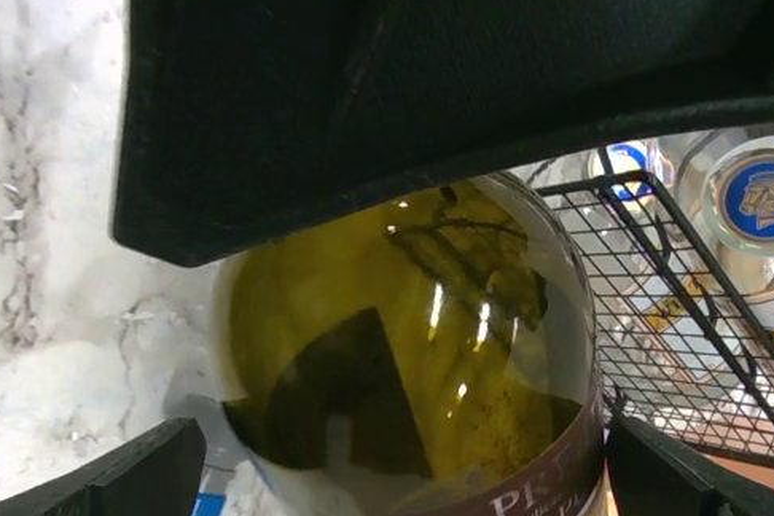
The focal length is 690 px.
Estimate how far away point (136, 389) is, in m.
0.270
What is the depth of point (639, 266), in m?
0.258
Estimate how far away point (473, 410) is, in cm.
11.0
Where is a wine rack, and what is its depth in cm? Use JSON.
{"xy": [738, 410], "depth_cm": 31.9}
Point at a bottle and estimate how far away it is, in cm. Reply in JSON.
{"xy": [405, 343], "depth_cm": 10.7}
